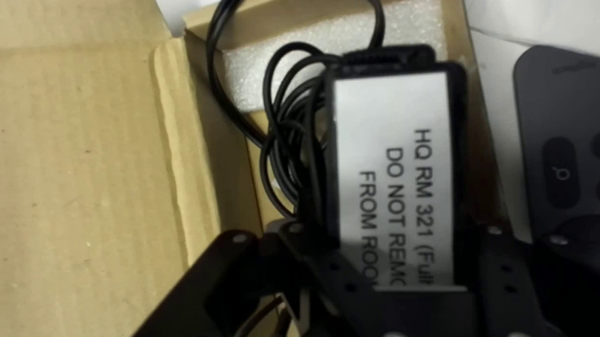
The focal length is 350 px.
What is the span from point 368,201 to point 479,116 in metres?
0.07

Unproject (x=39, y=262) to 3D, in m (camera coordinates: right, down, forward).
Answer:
(-0.107, 0.039, 0.147)

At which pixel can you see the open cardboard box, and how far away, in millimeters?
(89, 139), 151 millimeters

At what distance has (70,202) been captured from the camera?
5.91 inches

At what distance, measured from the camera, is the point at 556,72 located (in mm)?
155

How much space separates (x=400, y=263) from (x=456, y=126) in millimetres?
47

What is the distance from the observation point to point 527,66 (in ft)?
0.52

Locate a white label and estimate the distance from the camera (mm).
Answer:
[393, 163], 112 mm

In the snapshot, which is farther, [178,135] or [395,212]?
[178,135]

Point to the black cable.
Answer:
[282,152]

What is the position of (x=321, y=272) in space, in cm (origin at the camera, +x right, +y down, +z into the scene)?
(0.6, 2.7, 9.3)

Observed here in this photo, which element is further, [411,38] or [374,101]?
[411,38]

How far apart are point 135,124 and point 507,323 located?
0.15 m

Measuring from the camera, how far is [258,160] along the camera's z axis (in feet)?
0.65

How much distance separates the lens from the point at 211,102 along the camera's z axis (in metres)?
0.17

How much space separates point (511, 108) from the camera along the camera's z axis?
16.3 cm

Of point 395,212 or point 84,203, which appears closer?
point 395,212

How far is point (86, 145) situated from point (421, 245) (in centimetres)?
14.0

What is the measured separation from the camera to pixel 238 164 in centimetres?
18.6

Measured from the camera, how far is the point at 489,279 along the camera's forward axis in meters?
0.09
